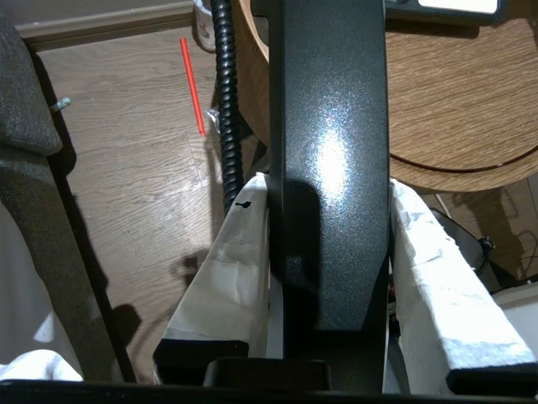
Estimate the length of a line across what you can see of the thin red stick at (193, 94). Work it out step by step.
Real size ≈ 23.5 cm
Opposite edges: (181, 37), (203, 135)
Apparent size = √((203 - 181)² + (135 - 37)²) = 100 px
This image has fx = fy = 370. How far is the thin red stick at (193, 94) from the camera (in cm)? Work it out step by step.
Depth = focal length × real size / apparent size = 370 × 23.5 / 100 = 87.0 cm
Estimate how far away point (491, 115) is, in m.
0.329
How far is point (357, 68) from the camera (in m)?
0.101
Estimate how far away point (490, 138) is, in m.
0.329
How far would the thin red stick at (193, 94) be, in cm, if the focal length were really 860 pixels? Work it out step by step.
Depth = focal length × real size / apparent size = 860 × 23.5 / 100 = 202.1 cm
